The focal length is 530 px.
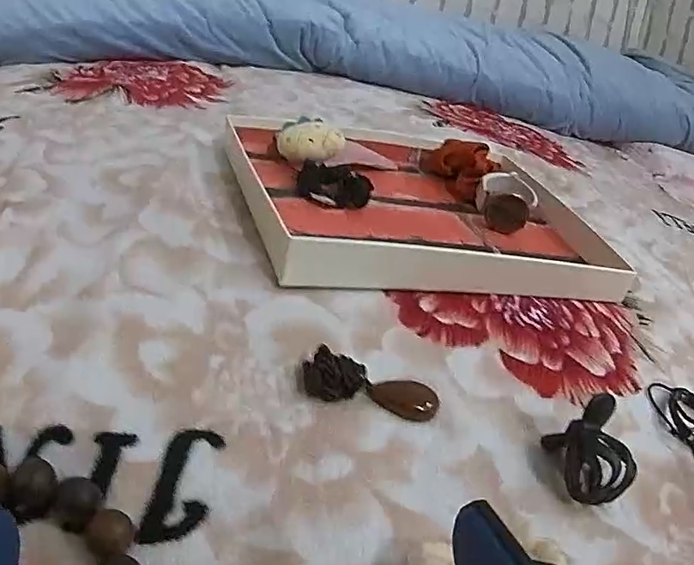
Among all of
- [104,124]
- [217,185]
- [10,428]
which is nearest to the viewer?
[10,428]

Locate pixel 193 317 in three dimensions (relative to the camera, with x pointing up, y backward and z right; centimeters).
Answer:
(-1.8, -28.2, -8.4)

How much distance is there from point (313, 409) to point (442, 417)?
7.1cm

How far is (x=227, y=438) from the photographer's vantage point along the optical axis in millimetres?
222

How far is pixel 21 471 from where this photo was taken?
16.4 centimetres

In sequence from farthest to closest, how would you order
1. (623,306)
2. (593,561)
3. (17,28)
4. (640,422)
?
1. (17,28)
2. (623,306)
3. (640,422)
4. (593,561)

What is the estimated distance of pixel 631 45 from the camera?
142.0 centimetres

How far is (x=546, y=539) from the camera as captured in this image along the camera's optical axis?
0.216 m

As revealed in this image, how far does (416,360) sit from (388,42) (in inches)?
29.57

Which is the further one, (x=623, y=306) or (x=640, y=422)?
(x=623, y=306)

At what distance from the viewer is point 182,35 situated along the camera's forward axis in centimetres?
77.9

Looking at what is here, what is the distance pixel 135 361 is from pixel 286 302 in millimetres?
102

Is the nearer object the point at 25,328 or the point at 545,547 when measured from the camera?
the point at 545,547

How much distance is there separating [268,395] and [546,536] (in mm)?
154

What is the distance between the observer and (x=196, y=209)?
37.7 centimetres

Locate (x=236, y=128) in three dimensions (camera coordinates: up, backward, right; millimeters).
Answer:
(150, -490, -101)

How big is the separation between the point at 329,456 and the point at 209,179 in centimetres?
27.8

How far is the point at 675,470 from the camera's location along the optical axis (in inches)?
11.18

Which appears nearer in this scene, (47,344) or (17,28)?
(47,344)

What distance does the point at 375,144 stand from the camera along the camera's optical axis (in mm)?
550

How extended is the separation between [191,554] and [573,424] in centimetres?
19.7

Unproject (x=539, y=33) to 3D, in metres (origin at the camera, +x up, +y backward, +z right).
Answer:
(0.591, -1.105, 0.478)

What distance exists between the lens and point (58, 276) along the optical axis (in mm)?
282
